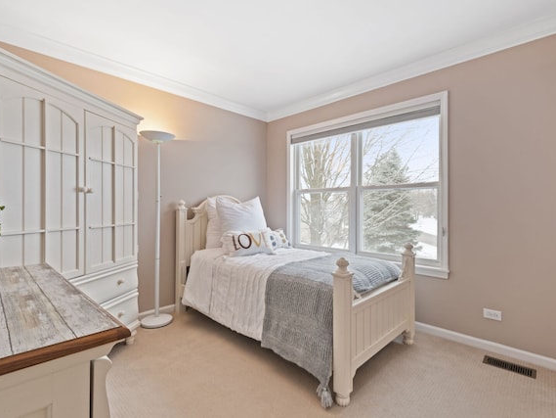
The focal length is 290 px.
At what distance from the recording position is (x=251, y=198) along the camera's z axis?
3.93 meters

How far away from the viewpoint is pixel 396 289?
2.19 metres

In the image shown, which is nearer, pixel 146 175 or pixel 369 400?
pixel 369 400

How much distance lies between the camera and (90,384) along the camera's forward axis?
65 cm

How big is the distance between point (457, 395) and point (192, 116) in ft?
11.2

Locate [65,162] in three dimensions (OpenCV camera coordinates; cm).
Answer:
(-138, -30, 190)

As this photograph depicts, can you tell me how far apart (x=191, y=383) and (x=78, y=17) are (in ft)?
8.66

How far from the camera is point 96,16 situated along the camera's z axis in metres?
2.06

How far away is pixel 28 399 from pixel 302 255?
2334mm

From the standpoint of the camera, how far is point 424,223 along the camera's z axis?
268 centimetres

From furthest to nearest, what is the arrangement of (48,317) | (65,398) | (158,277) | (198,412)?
(158,277) > (198,412) > (48,317) > (65,398)

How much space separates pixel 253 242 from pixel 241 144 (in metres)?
1.55

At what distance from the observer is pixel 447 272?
2.45 metres

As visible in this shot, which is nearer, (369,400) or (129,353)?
(369,400)

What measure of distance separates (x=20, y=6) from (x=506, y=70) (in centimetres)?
353

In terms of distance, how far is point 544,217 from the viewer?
2.02m

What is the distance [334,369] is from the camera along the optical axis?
1.68 metres

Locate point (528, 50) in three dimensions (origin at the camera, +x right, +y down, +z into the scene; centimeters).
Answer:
(187, -118, 209)

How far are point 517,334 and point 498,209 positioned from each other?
95 centimetres

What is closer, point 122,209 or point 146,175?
point 122,209

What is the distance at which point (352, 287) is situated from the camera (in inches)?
66.7

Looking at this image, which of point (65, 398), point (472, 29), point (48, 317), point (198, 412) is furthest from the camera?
point (472, 29)

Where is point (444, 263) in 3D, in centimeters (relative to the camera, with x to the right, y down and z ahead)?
(146, 48, 248)
